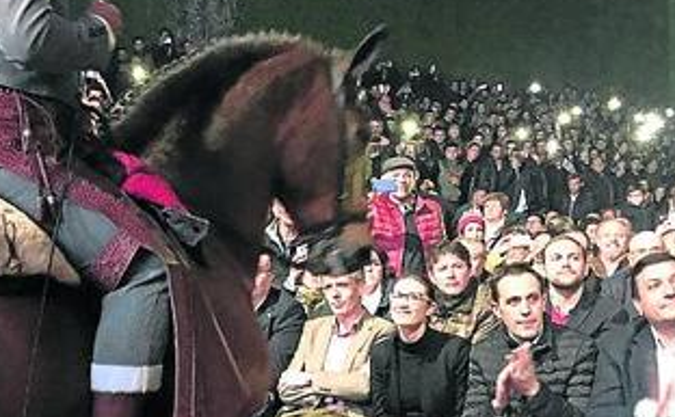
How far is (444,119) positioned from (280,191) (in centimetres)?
1241

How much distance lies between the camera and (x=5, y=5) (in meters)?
2.27

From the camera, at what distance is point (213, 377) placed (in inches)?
98.6

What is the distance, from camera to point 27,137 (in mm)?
2386

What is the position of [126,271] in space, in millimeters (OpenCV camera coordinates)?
(-456, 136, 2407)

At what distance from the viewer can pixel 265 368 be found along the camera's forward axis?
2.79 m

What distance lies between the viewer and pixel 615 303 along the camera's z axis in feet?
14.8

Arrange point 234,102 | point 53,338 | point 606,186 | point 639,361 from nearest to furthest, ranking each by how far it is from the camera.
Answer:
point 53,338
point 234,102
point 639,361
point 606,186

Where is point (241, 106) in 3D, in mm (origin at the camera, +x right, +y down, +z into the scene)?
(-250, -264, 2908)

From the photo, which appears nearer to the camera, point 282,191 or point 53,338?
point 53,338

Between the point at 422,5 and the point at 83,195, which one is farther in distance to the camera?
the point at 422,5

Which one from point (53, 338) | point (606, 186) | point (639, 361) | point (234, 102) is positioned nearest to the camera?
point (53, 338)

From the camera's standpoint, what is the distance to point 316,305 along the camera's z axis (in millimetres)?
5664

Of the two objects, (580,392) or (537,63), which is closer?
(580,392)

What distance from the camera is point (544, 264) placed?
16.9ft

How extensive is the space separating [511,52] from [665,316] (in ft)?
47.9

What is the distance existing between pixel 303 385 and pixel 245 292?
1.96 meters

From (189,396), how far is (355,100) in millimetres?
1038

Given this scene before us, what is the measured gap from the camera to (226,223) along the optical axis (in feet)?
9.52

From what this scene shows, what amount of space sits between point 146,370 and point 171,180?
63 centimetres

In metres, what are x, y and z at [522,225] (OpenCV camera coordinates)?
(1.11, 0.10, 6.91)

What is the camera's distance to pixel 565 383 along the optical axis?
4.00 meters

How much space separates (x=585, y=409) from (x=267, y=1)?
10367 mm
